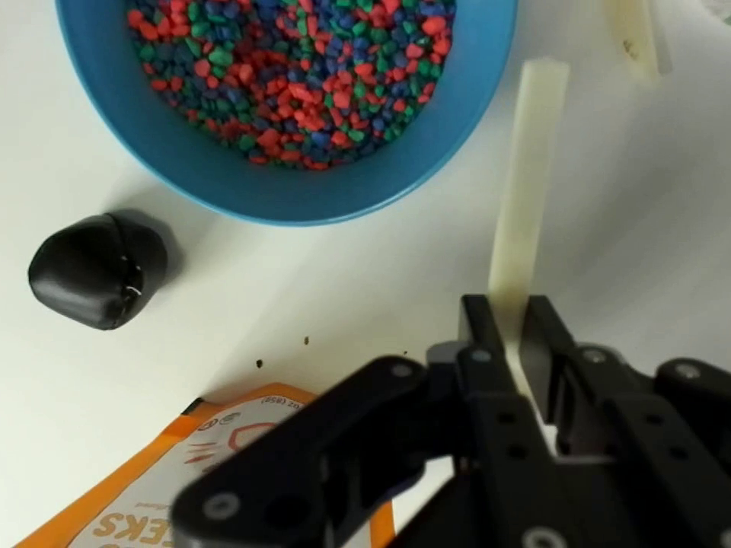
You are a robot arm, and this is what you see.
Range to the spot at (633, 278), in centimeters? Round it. 29 cm or so.
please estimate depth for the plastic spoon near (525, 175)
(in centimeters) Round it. 14 cm from the camera.
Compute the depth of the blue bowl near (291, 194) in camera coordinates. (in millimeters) It's roughly 252 mm from the lens.
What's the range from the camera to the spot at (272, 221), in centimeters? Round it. The depth is 24 cm.
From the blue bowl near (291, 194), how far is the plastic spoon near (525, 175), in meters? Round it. About 0.13 m, straight-line.
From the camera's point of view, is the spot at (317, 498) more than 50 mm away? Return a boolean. true
